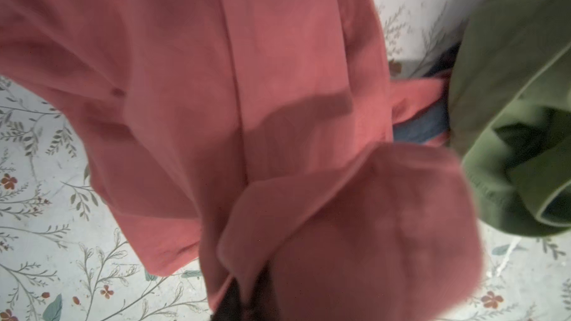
Q1. Where's the cloth at pixel (491, 78) relative to you, gripper frame, all three ways?
A1. Right by 108 mm / up by 76 mm / forward by 48 mm.

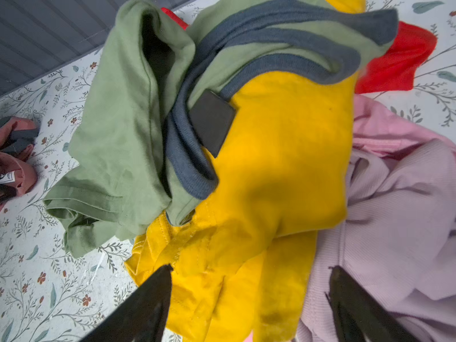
Q2. Where's the cloth at pixel (390, 70) relative to you, gripper frame, all three ways?
A2. Right by 161 mm / up by 81 mm / forward by 175 mm.

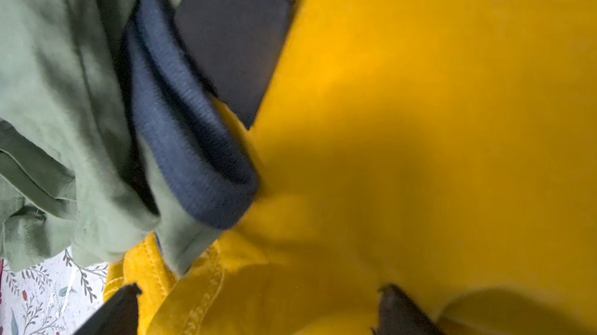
Q3. Where's the yellow garment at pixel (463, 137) relative to you, gripper frame, all three ways?
A3. Right by 44 mm / up by 58 mm / back by 6 mm.

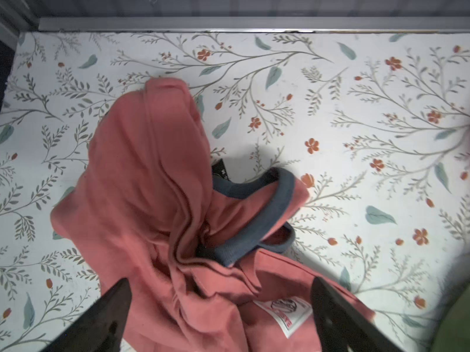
Q4. Where's the small pale label relative to you, gripper frame, all three ways?
A4. Right by 61 mm / down by 81 mm / forward by 39 mm.

